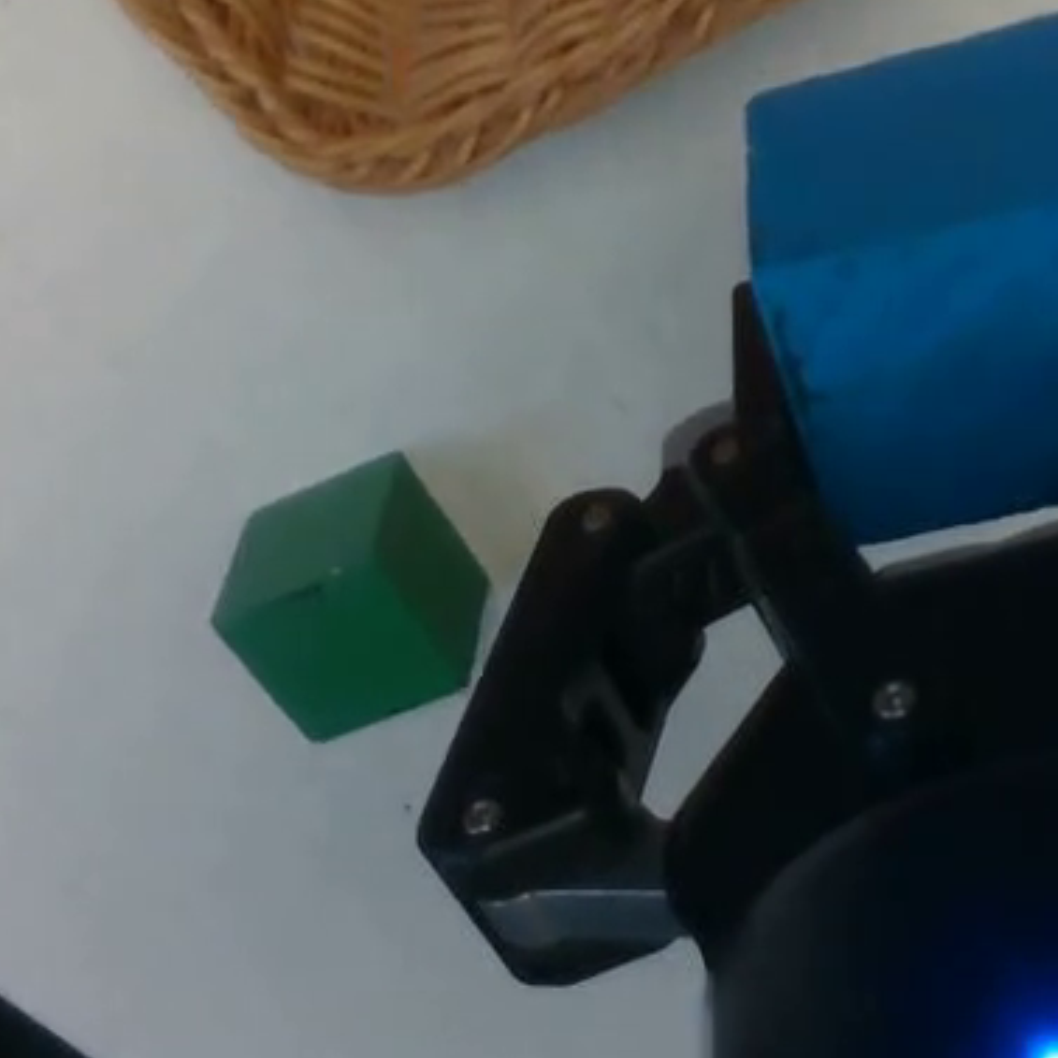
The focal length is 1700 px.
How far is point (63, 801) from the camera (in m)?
0.551
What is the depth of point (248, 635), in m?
0.445
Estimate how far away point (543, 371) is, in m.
0.454
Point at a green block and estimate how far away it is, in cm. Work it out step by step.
Position in the image: (352, 601)
Endpoints: (233, 650), (469, 553)
Span in pixels = √((469 − 233)² + (650 − 553)²) = 255 px
True span ≈ 7.1 cm
Depth = focal length × true span / span in pixels = 1700 × 7.1 / 255 = 47.3 cm
